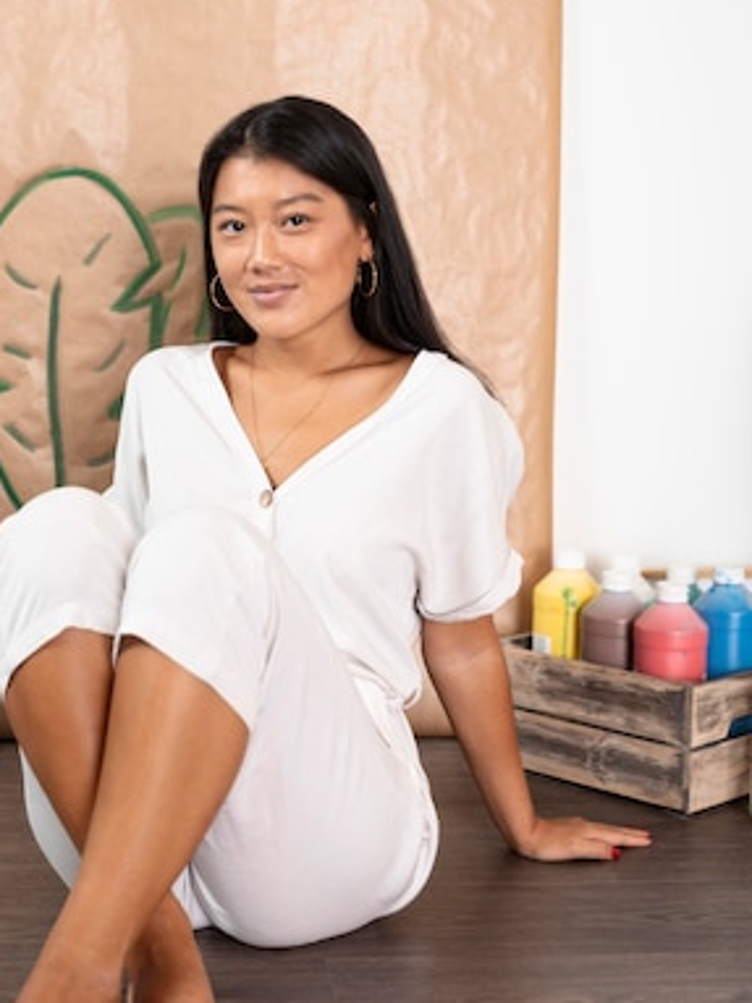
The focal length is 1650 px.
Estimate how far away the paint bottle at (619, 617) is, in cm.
211.3
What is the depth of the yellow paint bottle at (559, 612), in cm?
218.9
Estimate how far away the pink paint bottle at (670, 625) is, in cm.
204.1
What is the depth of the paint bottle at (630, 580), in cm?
215.2
